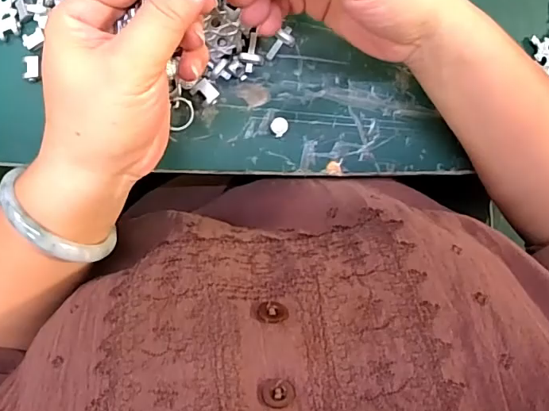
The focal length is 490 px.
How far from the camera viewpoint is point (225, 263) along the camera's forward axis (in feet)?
0.76

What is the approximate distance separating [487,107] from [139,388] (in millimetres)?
219

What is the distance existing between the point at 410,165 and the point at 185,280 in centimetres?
16.8

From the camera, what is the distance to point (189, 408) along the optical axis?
17.4 centimetres

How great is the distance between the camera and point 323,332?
20.1cm

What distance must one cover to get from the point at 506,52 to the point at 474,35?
0.02 meters

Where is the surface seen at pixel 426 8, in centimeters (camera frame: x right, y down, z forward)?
(7.6, -8.9, 21.2)

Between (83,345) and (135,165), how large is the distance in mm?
85

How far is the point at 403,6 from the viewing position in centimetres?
20.9

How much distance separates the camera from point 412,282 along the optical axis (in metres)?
0.21

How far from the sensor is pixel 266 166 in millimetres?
300

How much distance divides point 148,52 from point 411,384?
0.17m

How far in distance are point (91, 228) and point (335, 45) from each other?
0.600 feet

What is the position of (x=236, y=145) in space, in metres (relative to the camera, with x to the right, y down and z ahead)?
(-0.023, -0.037, 0.295)

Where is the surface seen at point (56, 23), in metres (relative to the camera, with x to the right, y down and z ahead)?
(-0.092, -0.076, 0.182)

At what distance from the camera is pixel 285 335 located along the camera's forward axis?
0.649ft

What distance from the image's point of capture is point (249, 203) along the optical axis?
1.021 feet

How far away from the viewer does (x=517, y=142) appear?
0.829 ft
